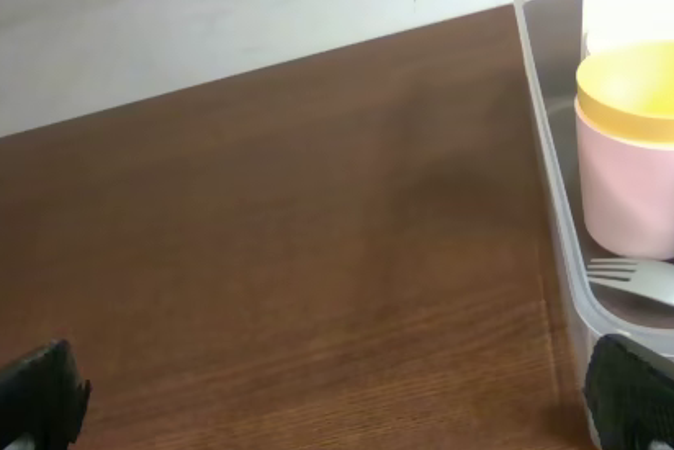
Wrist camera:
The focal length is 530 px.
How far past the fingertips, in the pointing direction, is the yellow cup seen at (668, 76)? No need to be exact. ~19 centimetres.
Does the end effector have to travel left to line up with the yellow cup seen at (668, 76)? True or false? False.
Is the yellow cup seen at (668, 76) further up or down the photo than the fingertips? Up.
